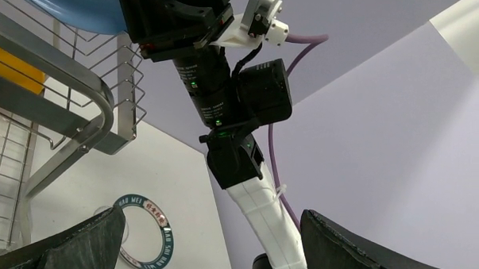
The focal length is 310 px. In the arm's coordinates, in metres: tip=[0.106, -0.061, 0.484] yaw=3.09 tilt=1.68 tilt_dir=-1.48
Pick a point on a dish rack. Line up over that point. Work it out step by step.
Dish rack: pixel (70, 119)
Going straight down, the gripper lands: below the image
Gap right in the image ≈ -0.058 m
Gap up in the image ≈ 0.131 m
Image right, in the arm's axes = (cos(yaw), sin(yaw)) = (cos(3.09), sin(3.09)) = (-0.999, 0.052)
Image up, in the arm's axes = (-sin(yaw), cos(yaw)) = (-0.052, -0.999)
Move = gap right * image right + gap up * image up = -0.058 * (-0.999, 0.052) + 0.131 * (-0.052, -0.999) = (0.051, -0.134) m
Goal = tip + move = (0.106, -0.061) + (0.051, -0.134) = (0.157, -0.195) m
Length of the move = sqrt(0.051^2 + (-0.134)^2) = 0.143 m
Lined up to begin with (within 0.02 m)? 0.143 >= 0.02, so no
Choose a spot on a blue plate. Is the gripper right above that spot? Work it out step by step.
Blue plate: pixel (90, 8)
Going straight down, the gripper lands: below the image
Gap right in the image ≈ -0.113 m
Gap up in the image ≈ 0.268 m
Image right, in the arm's axes = (cos(yaw), sin(yaw)) = (cos(3.09), sin(3.09)) = (-0.999, 0.052)
Image up, in the arm's axes = (-sin(yaw), cos(yaw)) = (-0.052, -0.999)
Move = gap right * image right + gap up * image up = -0.113 * (-0.999, 0.052) + 0.268 * (-0.052, -0.999) = (0.099, -0.274) m
Goal = tip + move = (0.106, -0.061) + (0.099, -0.274) = (0.205, -0.335) m
Length of the move = sqrt(0.099^2 + (-0.274)^2) = 0.291 m
Lined up (within 0.02 m)? 0.291 >= 0.02, so no
